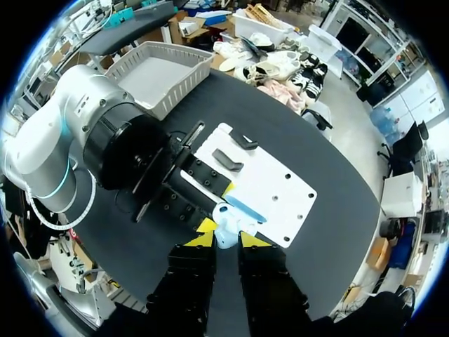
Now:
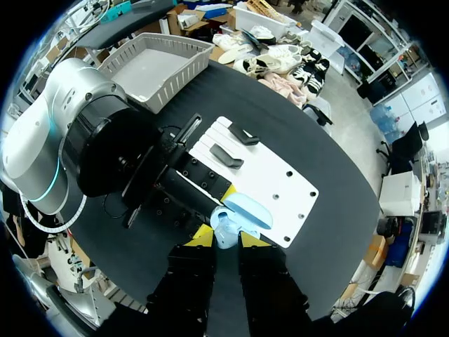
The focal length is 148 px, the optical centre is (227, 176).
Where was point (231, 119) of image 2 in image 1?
[231, 125]
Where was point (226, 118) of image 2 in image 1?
[227, 124]
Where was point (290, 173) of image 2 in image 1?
[289, 176]
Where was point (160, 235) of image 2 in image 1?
[164, 235]
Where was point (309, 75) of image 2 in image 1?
[307, 80]
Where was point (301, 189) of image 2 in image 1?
[299, 190]
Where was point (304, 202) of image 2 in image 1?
[302, 203]
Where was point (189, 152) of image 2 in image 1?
[194, 154]
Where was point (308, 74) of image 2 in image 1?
[306, 79]
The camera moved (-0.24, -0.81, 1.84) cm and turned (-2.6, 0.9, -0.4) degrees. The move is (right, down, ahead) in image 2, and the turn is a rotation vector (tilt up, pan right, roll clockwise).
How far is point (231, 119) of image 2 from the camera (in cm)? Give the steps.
In image 1: (231, 125)
Lens distortion: small
Without the rotation = (231, 125) rotated by (2.6, -0.9, 0.4) degrees = (229, 117)
Parallax in x = 229 − 231 = -2 px, too small to triangulate
Depth by eye ≈ 32.5 cm
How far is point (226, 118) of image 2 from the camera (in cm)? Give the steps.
In image 1: (227, 124)
Lens distortion: small
Without the rotation = (227, 124) rotated by (2.6, -0.9, 0.4) degrees = (225, 116)
Parallax in y = 116 − 118 = -2 px, too small to triangulate
Depth by eye ≈ 32.5 cm
